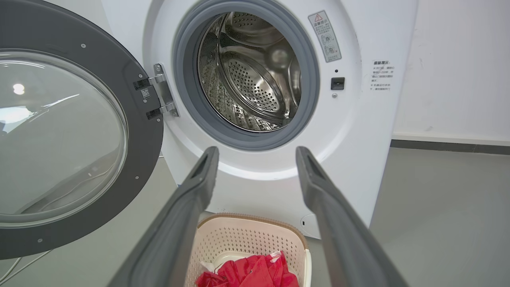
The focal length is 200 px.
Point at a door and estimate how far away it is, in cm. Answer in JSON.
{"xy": [147, 131], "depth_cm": 48.6}
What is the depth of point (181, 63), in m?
0.465
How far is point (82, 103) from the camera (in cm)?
36.0
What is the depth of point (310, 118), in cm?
41.9
